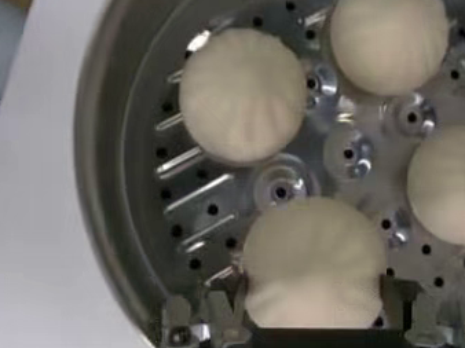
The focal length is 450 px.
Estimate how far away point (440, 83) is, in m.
0.301
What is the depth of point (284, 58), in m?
0.259
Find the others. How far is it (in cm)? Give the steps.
Location: (242, 92)
Edges: (196, 142), (289, 48)
Apparent size = √((289 − 196)² + (142 − 48)²) = 132 px
Real size ≈ 7.7 cm
Distance from the camera = focal length × real size ÷ apparent size = 450 × 7.7 ÷ 132 = 26.2 cm
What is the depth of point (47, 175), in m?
0.405
